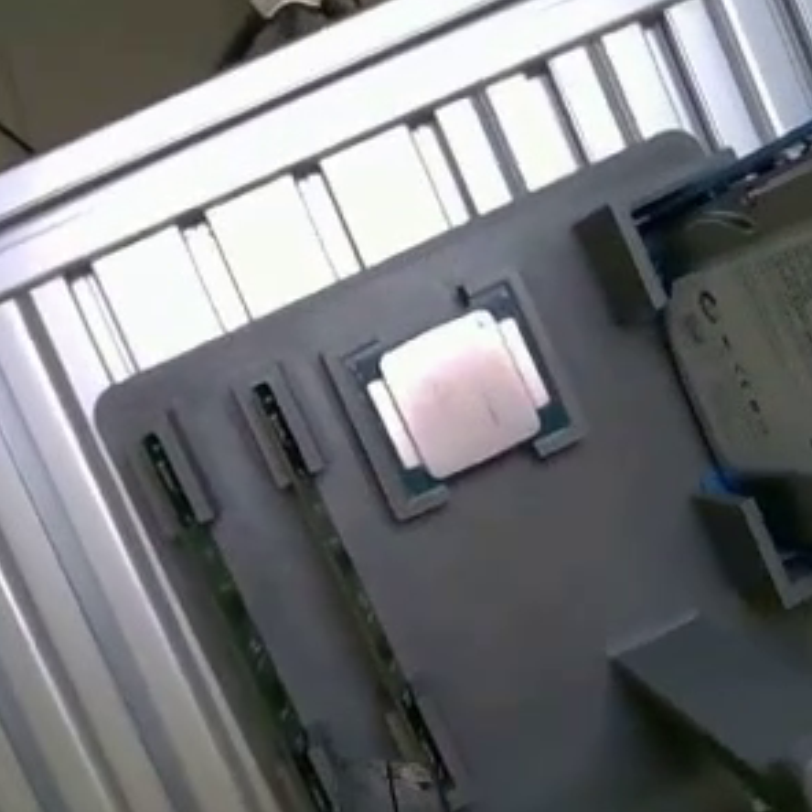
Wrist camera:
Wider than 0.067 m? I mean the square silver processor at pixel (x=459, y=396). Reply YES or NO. NO
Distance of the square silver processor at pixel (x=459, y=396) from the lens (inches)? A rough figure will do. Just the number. 13
